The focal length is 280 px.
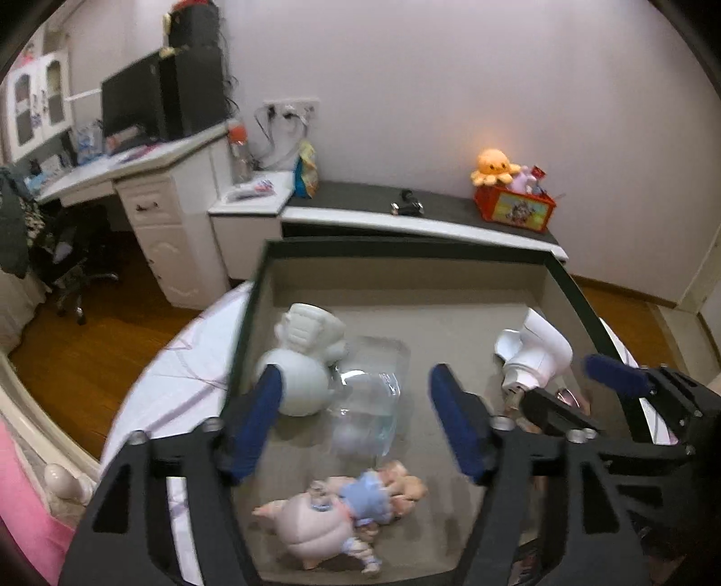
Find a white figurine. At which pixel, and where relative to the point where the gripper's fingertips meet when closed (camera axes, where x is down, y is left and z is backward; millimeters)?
(302, 360), offset (2, 29, -25)

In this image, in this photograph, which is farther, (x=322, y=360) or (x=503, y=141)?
(x=503, y=141)

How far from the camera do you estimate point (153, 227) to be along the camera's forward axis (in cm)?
80.7

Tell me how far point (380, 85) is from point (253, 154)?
643 mm

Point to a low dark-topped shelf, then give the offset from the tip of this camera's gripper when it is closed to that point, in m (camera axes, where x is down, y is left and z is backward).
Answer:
(353, 199), offset (-0.417, -0.001, -0.920)

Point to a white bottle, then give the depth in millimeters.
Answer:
(536,355), 159 millimeters

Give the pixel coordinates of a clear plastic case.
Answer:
(370, 397)

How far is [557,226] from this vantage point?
3.814 feet

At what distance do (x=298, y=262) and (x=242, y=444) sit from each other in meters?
0.17

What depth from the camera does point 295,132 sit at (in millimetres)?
1027

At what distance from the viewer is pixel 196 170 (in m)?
0.80

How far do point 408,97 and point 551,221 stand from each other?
3.132 feet

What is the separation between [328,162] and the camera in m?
1.13

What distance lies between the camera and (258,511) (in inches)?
4.21

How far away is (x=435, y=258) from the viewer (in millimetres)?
232

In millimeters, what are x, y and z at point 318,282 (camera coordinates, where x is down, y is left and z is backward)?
(-12, 30, -240)

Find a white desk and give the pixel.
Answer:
[149, 180]

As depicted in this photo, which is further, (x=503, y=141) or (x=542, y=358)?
(x=503, y=141)

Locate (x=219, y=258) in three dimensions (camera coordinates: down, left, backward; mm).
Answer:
(-159, 569, -1076)

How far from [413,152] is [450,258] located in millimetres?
1025

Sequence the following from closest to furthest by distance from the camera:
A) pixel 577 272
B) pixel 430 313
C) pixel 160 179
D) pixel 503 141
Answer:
1. pixel 430 313
2. pixel 160 179
3. pixel 503 141
4. pixel 577 272

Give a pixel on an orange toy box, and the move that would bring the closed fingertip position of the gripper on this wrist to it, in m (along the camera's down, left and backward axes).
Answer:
(514, 208), offset (-0.394, -0.655, -0.822)

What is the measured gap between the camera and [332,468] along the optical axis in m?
0.15
